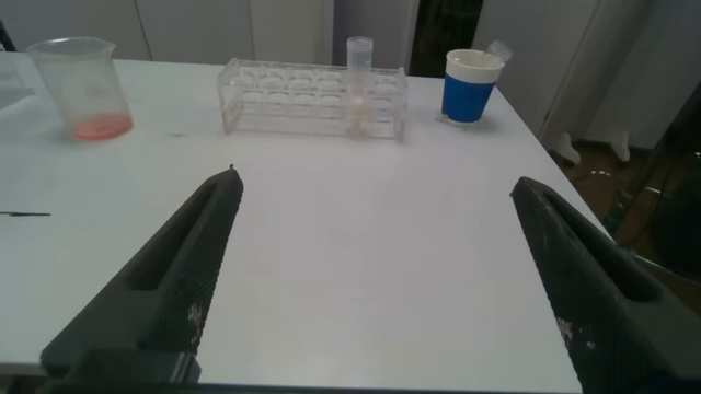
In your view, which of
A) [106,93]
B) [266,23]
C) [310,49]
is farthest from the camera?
[266,23]

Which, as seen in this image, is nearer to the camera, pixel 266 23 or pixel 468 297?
pixel 468 297

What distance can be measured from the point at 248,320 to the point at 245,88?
307 millimetres

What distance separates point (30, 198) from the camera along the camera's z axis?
0.359 metres

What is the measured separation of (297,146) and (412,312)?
261mm

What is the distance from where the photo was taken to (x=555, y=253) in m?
0.099

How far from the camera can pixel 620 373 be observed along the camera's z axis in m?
0.073

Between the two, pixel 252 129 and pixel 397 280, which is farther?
pixel 252 129

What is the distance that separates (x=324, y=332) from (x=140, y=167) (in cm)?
29.6

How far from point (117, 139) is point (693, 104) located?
1.156 m

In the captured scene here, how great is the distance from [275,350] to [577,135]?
2012mm

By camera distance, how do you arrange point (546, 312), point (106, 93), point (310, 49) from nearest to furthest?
1. point (546, 312)
2. point (106, 93)
3. point (310, 49)

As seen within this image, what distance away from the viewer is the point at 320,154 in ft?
1.458

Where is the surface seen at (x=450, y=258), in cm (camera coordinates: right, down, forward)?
(9.5, 5.3, 32.7)

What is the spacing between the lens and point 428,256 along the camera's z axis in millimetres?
328

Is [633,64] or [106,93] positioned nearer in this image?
[106,93]

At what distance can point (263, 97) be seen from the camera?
45.8 centimetres

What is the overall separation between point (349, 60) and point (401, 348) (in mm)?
342

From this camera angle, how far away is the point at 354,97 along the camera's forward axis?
0.455 m

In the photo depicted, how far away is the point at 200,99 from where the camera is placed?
548 millimetres

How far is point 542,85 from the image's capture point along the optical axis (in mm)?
1474

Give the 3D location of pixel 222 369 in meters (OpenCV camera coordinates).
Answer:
(-0.086, 0.116, 0.243)

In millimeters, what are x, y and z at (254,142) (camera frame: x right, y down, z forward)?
(-120, -75, 458)
